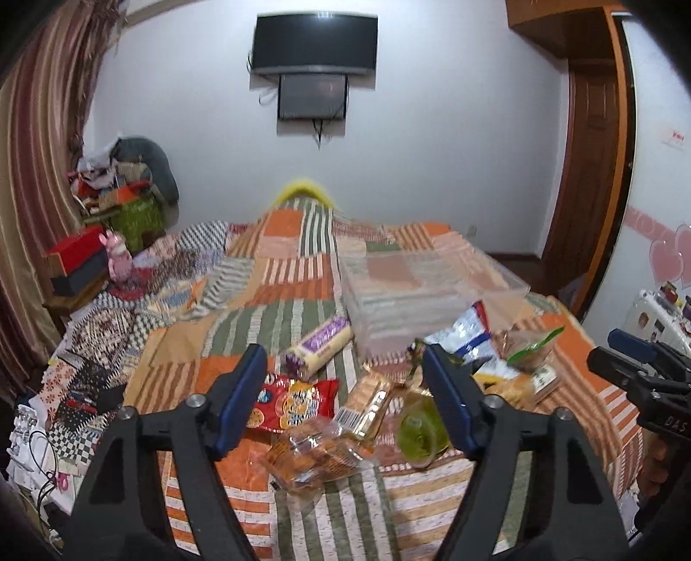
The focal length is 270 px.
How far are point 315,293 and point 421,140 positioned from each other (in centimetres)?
145.8

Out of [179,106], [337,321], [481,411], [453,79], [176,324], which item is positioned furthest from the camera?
[453,79]

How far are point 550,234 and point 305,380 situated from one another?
2454mm

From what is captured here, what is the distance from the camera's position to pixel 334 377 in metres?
0.302

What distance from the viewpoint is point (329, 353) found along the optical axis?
321mm

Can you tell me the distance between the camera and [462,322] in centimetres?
29.1

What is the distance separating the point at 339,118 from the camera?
1314 millimetres

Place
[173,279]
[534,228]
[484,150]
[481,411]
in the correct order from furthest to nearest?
[534,228]
[484,150]
[173,279]
[481,411]

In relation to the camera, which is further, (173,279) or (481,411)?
(173,279)

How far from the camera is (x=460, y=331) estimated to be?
0.933 feet

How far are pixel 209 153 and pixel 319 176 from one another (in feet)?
2.390

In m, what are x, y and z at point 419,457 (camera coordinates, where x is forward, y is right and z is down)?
(0.186, 0.064, 0.154)

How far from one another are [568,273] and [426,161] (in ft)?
4.940

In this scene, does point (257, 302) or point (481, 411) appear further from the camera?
point (257, 302)

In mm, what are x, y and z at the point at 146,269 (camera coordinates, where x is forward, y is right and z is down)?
(804, -762, -39)

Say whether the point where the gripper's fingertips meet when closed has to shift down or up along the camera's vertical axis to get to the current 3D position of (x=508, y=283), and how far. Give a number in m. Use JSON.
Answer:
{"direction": "up", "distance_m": 0.029}

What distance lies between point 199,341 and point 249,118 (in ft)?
4.793

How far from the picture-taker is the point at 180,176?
138.1 cm

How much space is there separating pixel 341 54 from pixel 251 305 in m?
1.481

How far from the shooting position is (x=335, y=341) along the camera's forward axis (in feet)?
1.102

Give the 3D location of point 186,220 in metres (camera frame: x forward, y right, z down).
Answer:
(1.536, -1.081, -0.399)

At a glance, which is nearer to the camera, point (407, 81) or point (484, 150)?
point (407, 81)

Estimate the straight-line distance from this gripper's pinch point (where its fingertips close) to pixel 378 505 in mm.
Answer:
154

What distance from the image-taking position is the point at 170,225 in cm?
152.7

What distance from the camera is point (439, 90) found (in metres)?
1.307

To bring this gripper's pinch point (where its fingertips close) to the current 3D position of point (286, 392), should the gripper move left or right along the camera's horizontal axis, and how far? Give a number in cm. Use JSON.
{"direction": "left", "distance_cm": 6.4}

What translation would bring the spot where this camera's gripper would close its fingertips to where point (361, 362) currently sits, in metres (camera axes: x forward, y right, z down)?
(0.185, 0.019, 0.067)
